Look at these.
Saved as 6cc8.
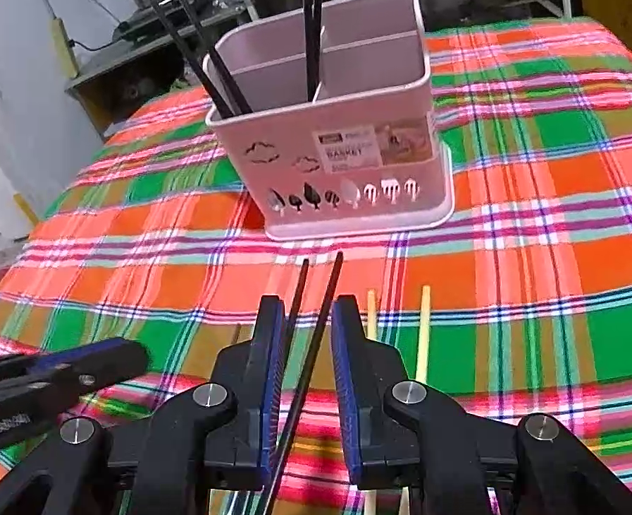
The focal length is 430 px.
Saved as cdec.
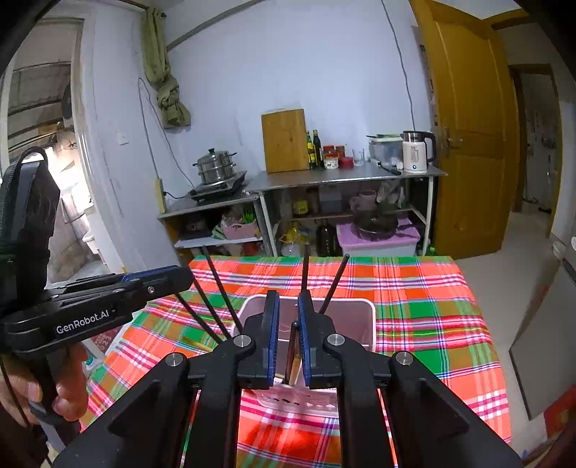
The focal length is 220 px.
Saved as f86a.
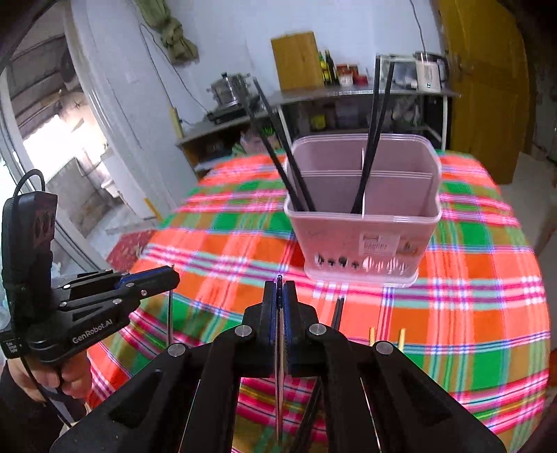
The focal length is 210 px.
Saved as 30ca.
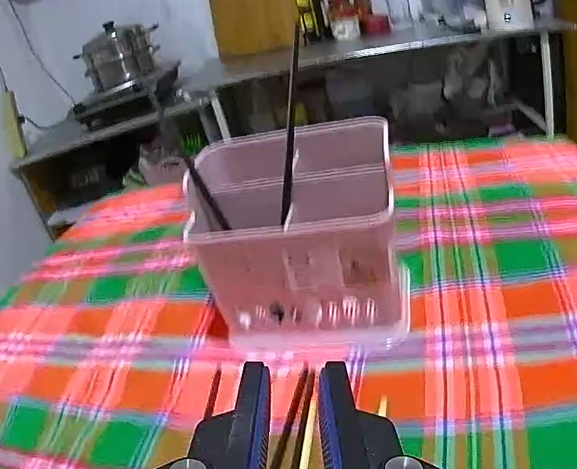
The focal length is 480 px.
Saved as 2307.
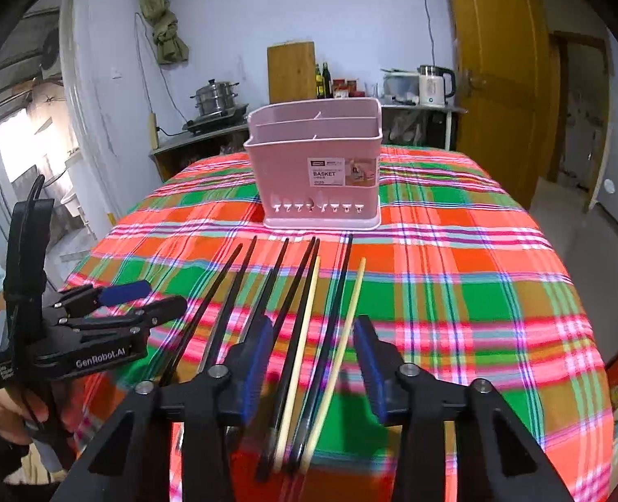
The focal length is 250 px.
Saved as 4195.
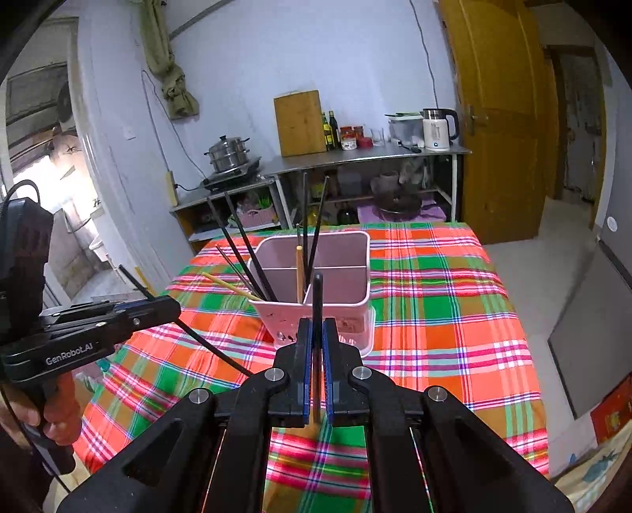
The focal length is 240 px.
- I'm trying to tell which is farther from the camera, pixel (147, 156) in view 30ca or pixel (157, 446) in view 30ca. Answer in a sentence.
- Pixel (147, 156) in view 30ca is the more distant one.
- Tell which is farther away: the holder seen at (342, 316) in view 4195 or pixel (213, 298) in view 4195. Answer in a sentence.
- Pixel (213, 298) in view 4195 lies farther out.
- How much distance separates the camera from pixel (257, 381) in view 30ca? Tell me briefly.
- Close to 108 mm.
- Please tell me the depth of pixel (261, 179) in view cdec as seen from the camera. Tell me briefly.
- About 1442 mm.
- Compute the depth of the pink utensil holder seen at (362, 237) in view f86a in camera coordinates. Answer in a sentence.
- Its depth is about 188 mm.
